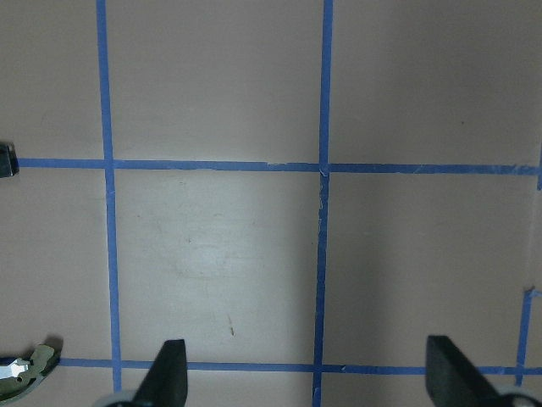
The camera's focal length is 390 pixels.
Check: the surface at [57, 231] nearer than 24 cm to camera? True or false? False
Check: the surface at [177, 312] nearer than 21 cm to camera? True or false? False
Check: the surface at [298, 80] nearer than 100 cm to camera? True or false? True
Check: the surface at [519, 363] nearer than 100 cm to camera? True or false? True
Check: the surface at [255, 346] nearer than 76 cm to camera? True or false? True
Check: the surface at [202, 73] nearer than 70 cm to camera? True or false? True
